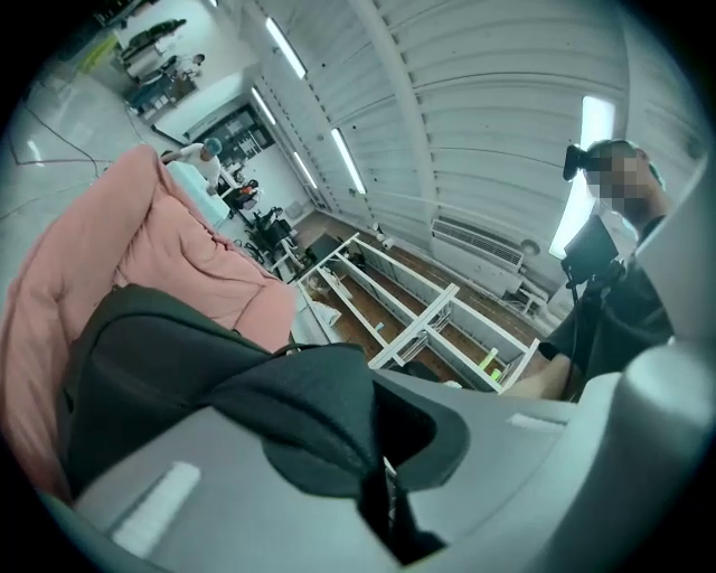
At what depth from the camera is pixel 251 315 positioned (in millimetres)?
438

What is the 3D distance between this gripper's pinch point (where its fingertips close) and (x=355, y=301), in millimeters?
2911

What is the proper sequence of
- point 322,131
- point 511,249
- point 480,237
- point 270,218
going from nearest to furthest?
point 511,249 → point 480,237 → point 322,131 → point 270,218

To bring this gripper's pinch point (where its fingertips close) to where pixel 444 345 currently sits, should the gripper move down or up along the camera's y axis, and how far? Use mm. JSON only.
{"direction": "down", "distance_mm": 503}

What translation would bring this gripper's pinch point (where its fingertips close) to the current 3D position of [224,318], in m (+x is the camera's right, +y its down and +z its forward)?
(-0.365, 0.033, 0.276)

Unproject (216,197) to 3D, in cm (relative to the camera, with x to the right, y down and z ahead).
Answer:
(-133.8, -85.2, 123.3)

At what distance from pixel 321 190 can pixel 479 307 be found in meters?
5.182

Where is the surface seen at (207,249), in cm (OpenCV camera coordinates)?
(-35.5, -8.9, 32.2)

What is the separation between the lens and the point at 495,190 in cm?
139.0

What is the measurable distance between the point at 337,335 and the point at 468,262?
210.5cm

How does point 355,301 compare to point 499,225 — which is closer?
point 499,225

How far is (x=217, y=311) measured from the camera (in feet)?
1.201

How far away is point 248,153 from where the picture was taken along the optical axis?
391.6 cm

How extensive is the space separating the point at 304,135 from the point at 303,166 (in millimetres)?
854

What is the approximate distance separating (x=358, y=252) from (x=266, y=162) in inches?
173.37

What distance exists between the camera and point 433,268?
2792 millimetres

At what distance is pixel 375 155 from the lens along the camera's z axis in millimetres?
2469

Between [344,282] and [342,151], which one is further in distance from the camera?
[344,282]

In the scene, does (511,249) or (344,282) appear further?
(344,282)

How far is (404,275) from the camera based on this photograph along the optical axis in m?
2.357

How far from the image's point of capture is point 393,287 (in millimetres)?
2878

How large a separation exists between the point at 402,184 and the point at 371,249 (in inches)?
48.64

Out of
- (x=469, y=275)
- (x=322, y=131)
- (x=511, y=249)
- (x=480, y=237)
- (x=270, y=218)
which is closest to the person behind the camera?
(x=511, y=249)

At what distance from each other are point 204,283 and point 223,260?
0.253 ft

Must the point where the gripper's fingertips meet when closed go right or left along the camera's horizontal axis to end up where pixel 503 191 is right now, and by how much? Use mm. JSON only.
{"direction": "right", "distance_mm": 1552}

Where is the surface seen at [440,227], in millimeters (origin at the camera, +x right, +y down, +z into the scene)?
(1192, -837, 2195)

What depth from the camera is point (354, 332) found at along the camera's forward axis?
8.707 feet
